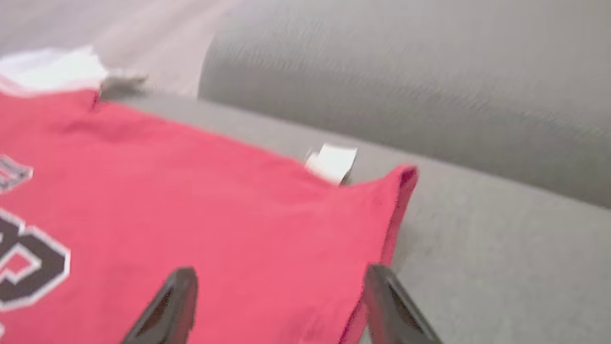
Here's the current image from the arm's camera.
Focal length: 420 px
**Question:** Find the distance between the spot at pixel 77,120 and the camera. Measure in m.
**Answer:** 0.300 meters

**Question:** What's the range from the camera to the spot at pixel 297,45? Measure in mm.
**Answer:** 494 millimeters

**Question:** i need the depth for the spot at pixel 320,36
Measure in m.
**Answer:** 0.496 meters

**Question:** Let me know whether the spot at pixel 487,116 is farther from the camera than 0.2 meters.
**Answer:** yes

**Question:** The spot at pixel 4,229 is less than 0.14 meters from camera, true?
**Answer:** no

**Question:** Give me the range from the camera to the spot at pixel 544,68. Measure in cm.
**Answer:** 44.9 centimeters

